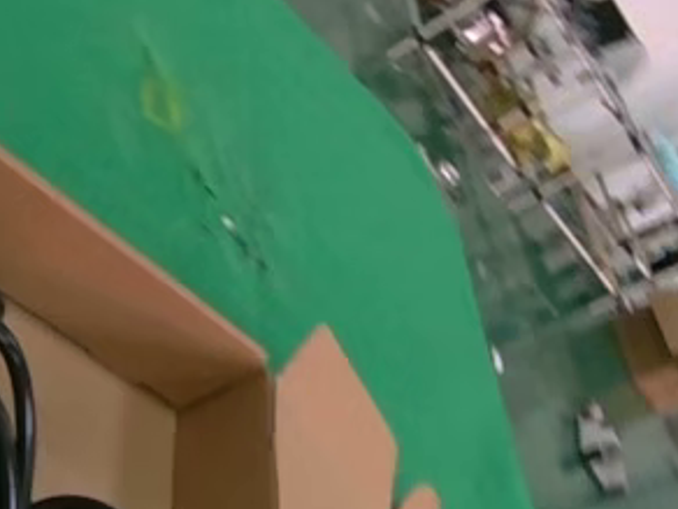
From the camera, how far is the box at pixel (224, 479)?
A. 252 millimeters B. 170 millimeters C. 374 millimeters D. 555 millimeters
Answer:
C.
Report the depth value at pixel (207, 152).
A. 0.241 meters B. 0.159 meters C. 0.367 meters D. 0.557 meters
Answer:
D.
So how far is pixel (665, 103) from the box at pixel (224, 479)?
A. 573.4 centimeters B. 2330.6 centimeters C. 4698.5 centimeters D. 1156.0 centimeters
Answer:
A.
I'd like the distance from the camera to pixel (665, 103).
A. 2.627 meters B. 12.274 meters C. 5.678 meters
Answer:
C.
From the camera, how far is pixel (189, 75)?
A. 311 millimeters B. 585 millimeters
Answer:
B.
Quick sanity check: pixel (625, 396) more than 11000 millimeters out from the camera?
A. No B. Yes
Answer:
A.
